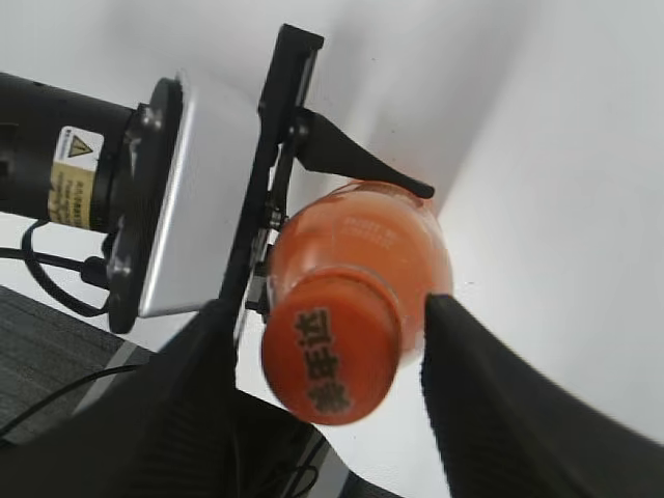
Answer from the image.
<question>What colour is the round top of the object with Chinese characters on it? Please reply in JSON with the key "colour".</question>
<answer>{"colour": "orange"}</answer>
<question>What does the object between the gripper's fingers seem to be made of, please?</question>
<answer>It seems to be made of plastic.</answer>
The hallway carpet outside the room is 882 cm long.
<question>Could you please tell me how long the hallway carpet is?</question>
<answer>The hallway carpet is 882 cm long.</answer>
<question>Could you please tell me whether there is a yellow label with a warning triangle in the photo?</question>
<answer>Yes, there is a yellow label with a warning triangle on the dark cylindrical part at the left.</answer>
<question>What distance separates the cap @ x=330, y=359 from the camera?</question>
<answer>About 10.1 cm</answer>
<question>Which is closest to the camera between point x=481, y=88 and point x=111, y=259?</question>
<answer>Point x=111, y=259</answer>
